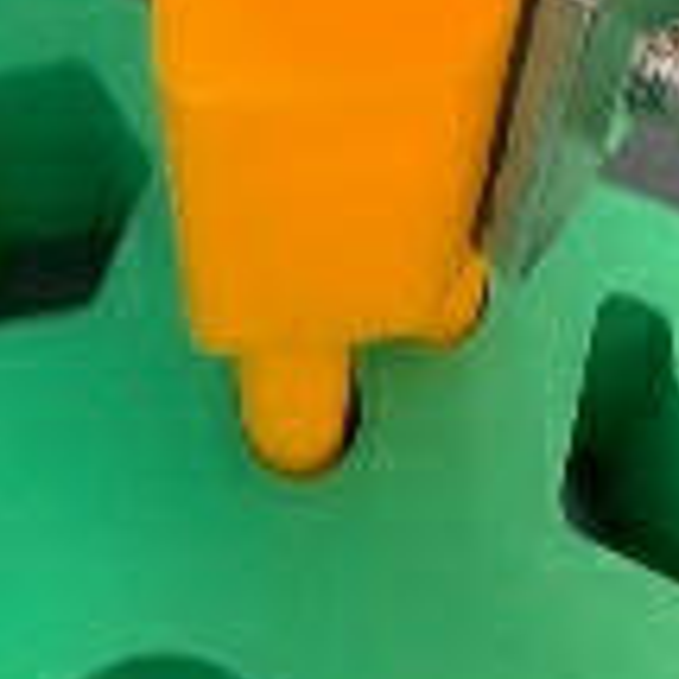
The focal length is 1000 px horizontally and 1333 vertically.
Input: what depth is the spot at column 510, row 358 at
Answer in centimetres.
Output: 18.4 centimeters
Input: Tell me the distance from the camera to the spot at column 586, row 9. Answer in centimetres.
Output: 10.7 centimeters
Input: Estimate the camera's range to the spot at column 263, row 479. Answer in centimetres.
Output: 17.3 centimeters
Input: Report the depth value at the spot at column 542, row 358. Answer in centimetres.
Output: 18.4 centimeters
Input: What's the distance from my viewpoint to the spot at column 421, row 28? Answer in centimetres.
Output: 11.0 centimeters
